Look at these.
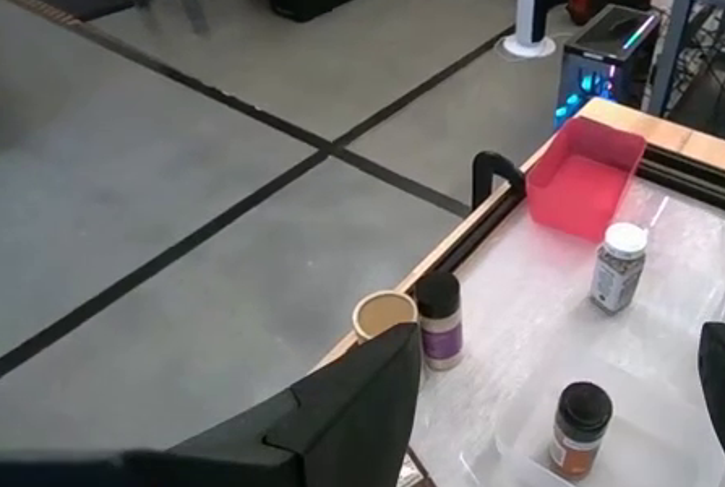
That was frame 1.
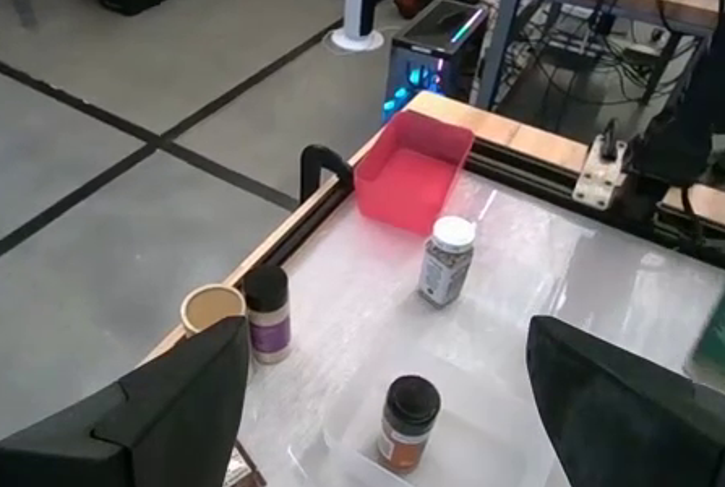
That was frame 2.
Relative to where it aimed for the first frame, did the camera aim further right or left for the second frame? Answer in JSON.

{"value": "right"}

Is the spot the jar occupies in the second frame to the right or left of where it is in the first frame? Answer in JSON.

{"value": "left"}

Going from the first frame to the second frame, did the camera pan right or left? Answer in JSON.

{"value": "right"}

